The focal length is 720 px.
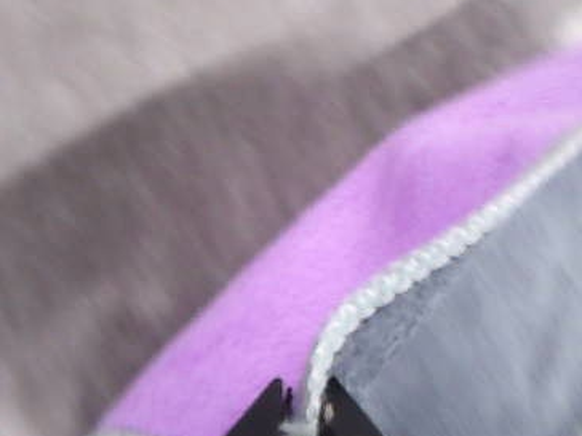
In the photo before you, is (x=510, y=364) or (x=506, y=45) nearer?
(x=510, y=364)

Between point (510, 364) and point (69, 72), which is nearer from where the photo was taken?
point (69, 72)

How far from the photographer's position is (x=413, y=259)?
137 mm

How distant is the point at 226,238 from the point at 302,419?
0.309 ft

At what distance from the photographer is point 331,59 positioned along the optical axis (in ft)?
0.742

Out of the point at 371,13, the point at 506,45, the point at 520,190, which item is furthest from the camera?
the point at 506,45

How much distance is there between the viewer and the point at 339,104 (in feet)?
0.743

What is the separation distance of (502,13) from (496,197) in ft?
0.467

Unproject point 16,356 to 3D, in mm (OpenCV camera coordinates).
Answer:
(-61, 31, 162)

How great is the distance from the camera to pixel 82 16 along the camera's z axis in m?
0.178

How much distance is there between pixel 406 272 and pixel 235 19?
103mm

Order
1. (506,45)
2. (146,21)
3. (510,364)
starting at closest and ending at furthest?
(146,21)
(510,364)
(506,45)

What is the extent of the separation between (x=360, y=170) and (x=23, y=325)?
0.108 metres

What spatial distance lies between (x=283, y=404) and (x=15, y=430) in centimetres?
7.7

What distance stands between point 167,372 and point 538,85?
16.3cm

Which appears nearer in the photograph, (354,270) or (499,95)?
(354,270)

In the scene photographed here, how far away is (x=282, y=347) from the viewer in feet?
0.466

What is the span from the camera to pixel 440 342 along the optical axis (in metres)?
0.238

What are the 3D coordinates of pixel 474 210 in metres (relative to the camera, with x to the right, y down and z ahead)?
(0.043, -0.002, 0.170)

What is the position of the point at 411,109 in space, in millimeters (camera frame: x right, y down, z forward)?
(41, -37, 246)

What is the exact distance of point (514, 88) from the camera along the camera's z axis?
24.9 centimetres

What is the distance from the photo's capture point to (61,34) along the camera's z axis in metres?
0.174

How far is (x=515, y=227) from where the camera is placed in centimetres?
27.2
